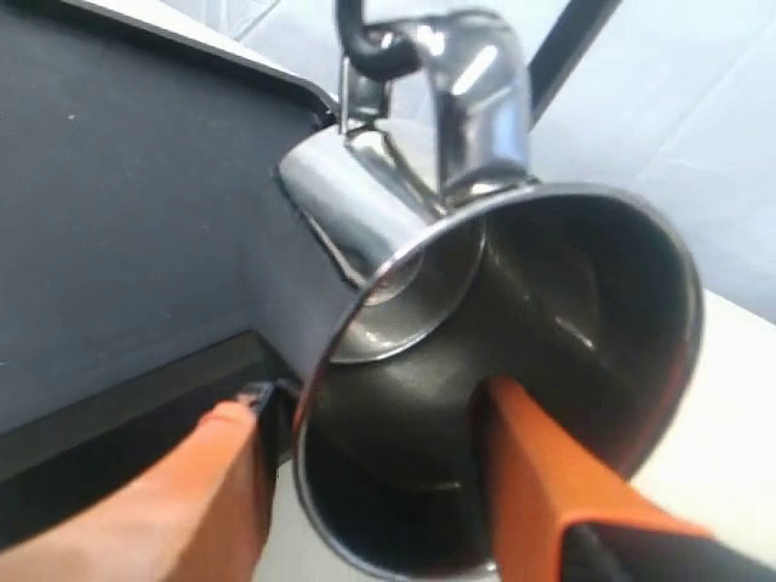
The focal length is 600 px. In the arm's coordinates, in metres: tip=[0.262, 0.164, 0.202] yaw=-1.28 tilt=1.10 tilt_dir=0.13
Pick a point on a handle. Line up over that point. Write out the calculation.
Handle: at (479, 84)
Spot straight below the gripper: below the picture
Error right in the picture ≈ -0.006 m
Error up in the picture ≈ 0.029 m
Picture right, in the arm's axes = (cos(yaw), sin(yaw)) = (cos(-1.28), sin(-1.28)) = (0.287, -0.958)
Picture up, in the arm's axes = (-sin(yaw), cos(yaw)) = (0.958, 0.287)
Move = error right · picture right + error up · picture up = -0.006 · (0.287, -0.958) + 0.029 · (0.958, 0.287) = (0.026, 0.014) m
Target = tip + move = (0.262, 0.164) + (0.026, 0.014) = (0.288, 0.178) m
Distance to move = √(0.026² + 0.014²) = 0.030 m
Lined up already (within 0.02 m)? 0.030 ≥ 0.02, so no
